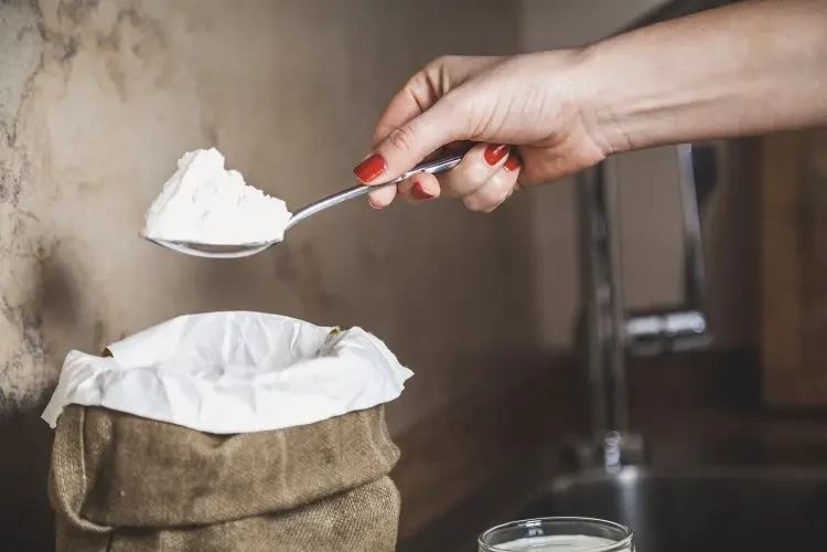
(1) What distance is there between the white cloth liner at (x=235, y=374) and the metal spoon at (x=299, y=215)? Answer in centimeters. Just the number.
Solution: 15.5
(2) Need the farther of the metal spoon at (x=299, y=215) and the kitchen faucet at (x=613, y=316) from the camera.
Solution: kitchen faucet
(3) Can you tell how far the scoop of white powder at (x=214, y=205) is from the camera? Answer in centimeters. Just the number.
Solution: 77.7
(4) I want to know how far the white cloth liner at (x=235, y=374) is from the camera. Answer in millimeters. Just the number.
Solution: 710
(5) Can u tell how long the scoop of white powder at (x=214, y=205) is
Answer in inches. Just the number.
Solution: 2.6
